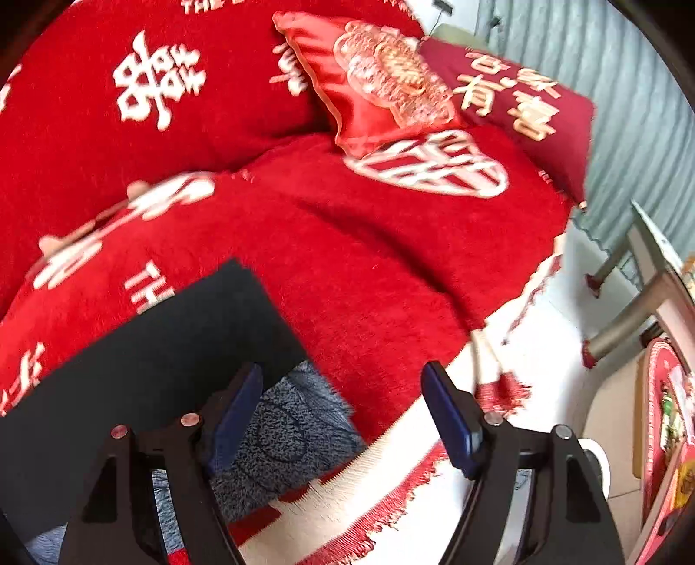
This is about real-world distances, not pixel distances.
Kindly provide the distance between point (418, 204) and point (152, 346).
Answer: 32.4 centimeters
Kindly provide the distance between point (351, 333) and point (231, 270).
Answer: 10.4 centimeters
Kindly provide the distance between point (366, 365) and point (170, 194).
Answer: 39.3 centimeters
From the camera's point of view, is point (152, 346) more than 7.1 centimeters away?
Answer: yes
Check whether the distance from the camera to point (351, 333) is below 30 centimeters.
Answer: yes
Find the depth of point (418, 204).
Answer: 31.9 centimeters
